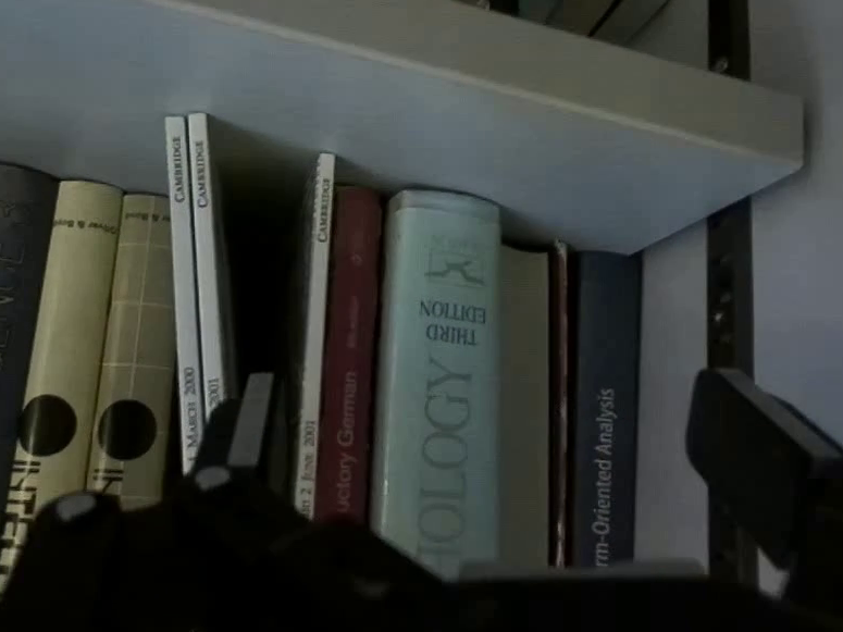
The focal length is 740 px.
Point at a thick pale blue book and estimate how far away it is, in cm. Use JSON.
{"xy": [434, 512], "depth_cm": 24.5}
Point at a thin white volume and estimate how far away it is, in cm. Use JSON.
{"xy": [177, 157], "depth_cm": 24.3}
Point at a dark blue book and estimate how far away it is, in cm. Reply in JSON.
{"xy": [608, 271], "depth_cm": 30.7}
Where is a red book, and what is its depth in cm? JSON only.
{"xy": [351, 300], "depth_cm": 26.7}
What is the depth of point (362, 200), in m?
0.276
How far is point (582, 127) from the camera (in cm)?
21.9
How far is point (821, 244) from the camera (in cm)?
22.2
